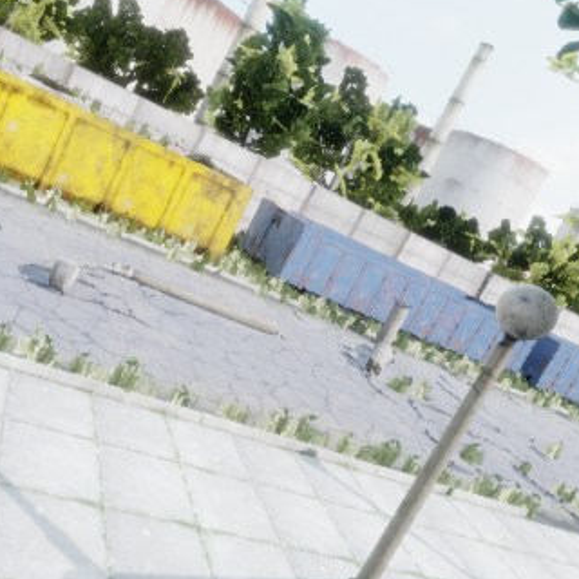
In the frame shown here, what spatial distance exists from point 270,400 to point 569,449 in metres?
12.2

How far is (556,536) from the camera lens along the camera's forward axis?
10.8 meters

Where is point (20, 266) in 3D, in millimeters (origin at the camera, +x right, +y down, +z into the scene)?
(-4691, -405, 9592)

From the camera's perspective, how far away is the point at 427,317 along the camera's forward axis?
2270 cm

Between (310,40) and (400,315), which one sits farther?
(310,40)

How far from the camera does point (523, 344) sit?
2495cm

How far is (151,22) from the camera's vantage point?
51315 mm

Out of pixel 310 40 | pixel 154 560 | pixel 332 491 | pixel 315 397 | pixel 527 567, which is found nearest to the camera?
pixel 154 560

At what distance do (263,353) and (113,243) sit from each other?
517 centimetres

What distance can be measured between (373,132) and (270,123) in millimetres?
6144

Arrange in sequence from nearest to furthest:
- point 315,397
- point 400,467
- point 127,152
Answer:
point 400,467 < point 315,397 < point 127,152

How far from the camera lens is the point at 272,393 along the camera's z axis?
10206mm

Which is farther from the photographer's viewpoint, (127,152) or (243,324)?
(127,152)

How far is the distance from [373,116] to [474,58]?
37868mm

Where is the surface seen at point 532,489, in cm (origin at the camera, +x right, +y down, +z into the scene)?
(482, 398, 1272)

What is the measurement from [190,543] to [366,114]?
29.4 metres

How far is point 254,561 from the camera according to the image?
19.0 ft

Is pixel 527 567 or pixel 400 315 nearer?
pixel 527 567

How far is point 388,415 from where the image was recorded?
1245 cm

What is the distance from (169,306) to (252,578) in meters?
6.75

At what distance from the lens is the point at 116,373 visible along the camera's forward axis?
7.25 m

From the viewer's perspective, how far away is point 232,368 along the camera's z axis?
34.0ft

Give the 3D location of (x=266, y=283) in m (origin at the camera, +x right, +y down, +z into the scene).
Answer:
(-0.78, -0.25, 18.00)
